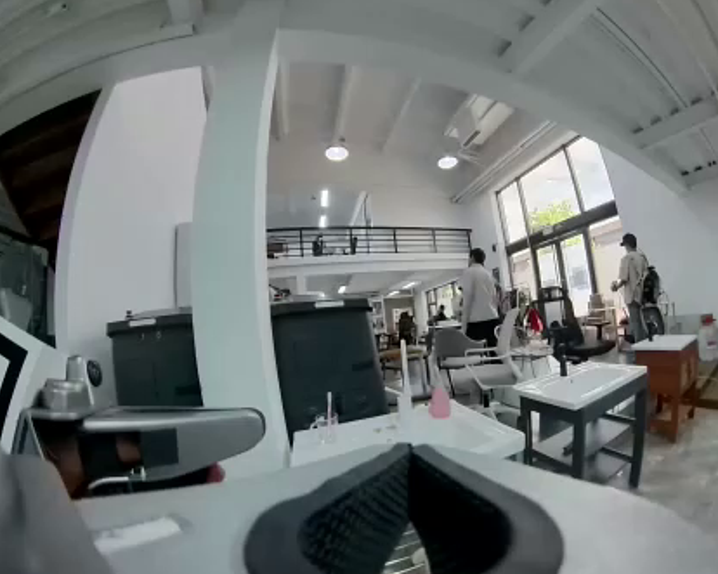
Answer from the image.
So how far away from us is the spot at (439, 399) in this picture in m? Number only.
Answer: 0.96
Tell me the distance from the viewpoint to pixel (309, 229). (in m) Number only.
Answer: 6.53
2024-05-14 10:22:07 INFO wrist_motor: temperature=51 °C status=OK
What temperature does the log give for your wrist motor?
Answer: The log gives my wrist motor's temperature as 51 °C.
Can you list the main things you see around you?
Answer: I see sinks on stands, chairs, large dark bins, a white pillar, a balcony with a railing, ceiling lights, tall windows and a few people.
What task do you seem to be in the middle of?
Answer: My gripper seems to be over a pale surface near a sink, perhaps for a cleaning or tidying task, but the exact task isn't clear.
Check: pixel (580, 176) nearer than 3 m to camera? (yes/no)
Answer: no
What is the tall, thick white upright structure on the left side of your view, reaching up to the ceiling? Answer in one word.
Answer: Pillar
